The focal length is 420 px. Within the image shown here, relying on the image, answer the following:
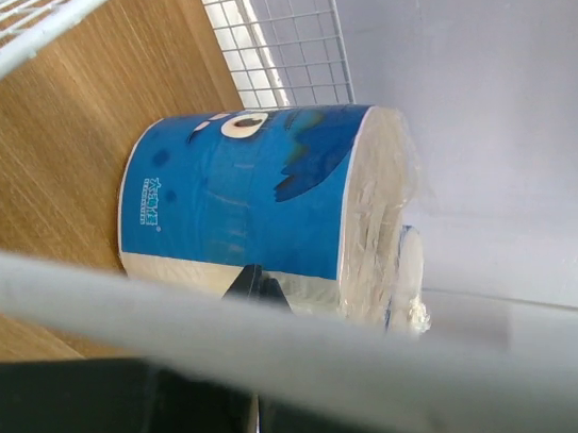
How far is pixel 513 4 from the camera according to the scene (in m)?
0.261

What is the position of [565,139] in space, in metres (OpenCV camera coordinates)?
(0.206, -0.057, 0.314)

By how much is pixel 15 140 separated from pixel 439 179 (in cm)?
32.8

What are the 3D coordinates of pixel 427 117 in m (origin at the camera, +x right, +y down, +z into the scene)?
(0.110, -0.078, 0.336)

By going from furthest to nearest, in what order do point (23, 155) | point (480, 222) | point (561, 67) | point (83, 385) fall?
1. point (480, 222)
2. point (561, 67)
3. point (23, 155)
4. point (83, 385)

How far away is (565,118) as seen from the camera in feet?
0.993

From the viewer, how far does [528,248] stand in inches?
16.13

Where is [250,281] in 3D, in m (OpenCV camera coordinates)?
(-0.012, 0.021, 0.131)

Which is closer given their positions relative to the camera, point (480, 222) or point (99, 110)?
point (99, 110)

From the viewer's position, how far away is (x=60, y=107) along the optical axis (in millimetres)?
153

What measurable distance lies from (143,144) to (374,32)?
193 millimetres

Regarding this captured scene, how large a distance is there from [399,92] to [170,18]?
18.9 cm

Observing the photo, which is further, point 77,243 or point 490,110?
point 490,110

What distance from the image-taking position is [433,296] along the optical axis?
21.78 inches

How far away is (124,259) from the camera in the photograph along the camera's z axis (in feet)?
0.599

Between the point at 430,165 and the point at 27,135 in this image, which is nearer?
the point at 27,135

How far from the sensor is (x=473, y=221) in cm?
40.7

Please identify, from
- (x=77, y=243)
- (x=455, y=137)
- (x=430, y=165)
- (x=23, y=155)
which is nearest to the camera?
(x=23, y=155)

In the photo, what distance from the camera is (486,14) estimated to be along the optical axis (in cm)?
26.9

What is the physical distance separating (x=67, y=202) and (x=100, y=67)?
2.22 inches

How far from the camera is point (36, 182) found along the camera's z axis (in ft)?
0.482

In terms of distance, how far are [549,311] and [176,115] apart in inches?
19.28

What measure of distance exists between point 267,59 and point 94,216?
0.188m
